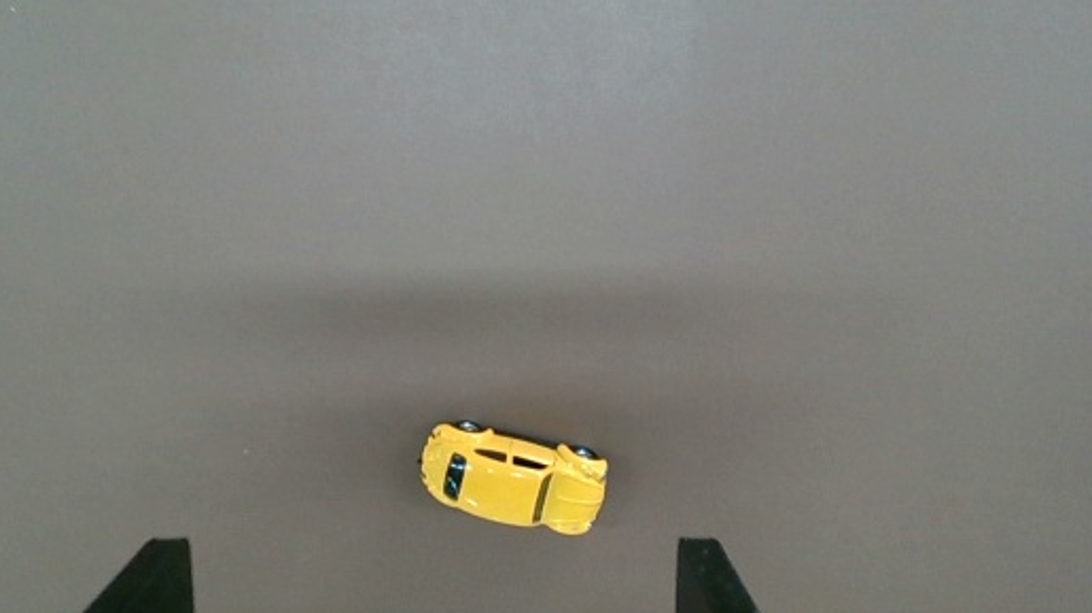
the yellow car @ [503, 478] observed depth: 45 cm
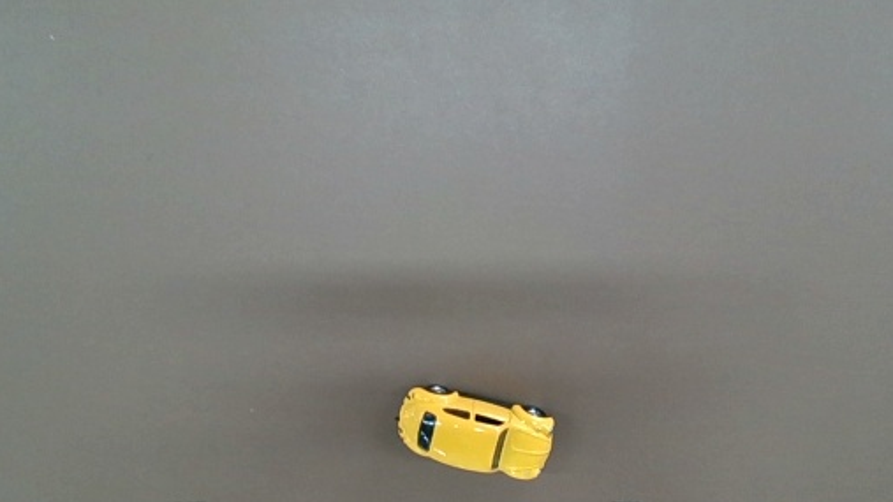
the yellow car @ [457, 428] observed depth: 44 cm
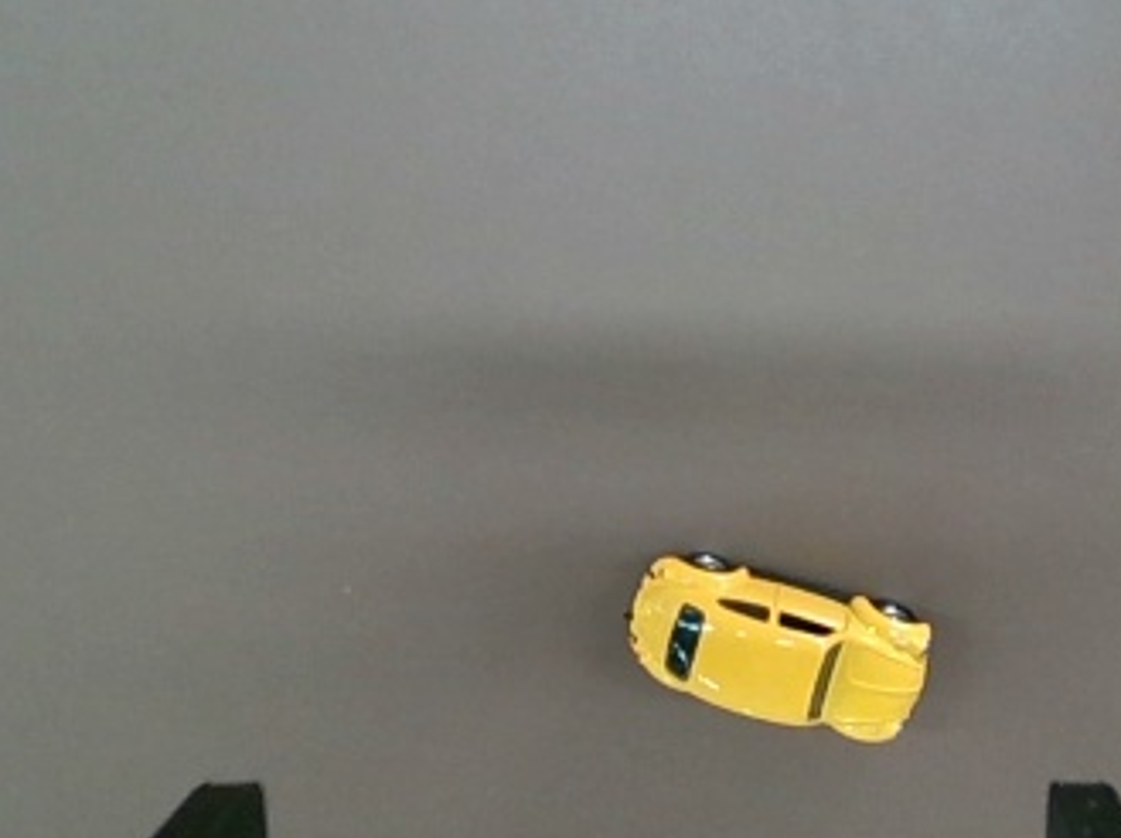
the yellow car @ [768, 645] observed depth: 44 cm
